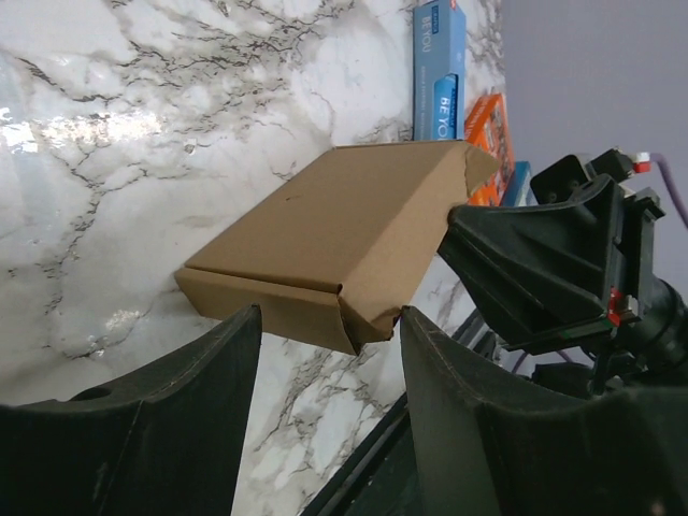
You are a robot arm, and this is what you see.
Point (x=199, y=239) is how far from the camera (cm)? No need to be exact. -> I'd estimate 19 centimetres.
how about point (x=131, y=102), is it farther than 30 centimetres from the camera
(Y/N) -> N
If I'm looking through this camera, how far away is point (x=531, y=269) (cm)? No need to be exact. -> It's 19 centimetres away.
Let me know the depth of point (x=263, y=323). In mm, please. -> 164 millimetres or so.
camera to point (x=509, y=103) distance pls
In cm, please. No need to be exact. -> I'd say 62 centimetres.
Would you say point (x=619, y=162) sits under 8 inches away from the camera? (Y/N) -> N
